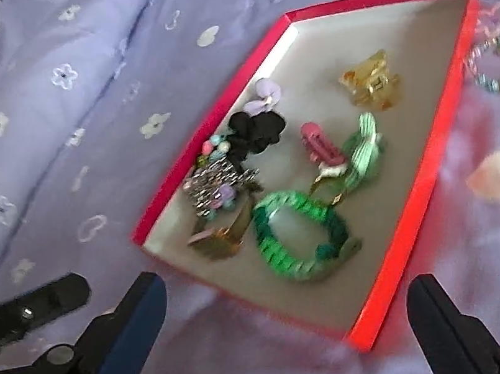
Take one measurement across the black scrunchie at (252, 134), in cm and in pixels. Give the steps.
Actual span: about 4.2 cm
Edges: (225, 137), (279, 136)
Span in pixels = sqrt((279 - 225)^2 + (137 - 136)^2) = 54 px
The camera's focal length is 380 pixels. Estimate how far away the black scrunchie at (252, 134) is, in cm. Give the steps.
Distance from the camera = focal length * actual span / span in pixels = 380 * 4.2 / 54 = 29.6 cm
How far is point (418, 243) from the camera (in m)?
0.181
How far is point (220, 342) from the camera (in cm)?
20.9
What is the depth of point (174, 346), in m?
0.226
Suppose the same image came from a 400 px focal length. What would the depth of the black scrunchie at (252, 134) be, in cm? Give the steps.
Distance from the camera = focal length * actual span / span in pixels = 400 * 4.2 / 54 = 31.1 cm
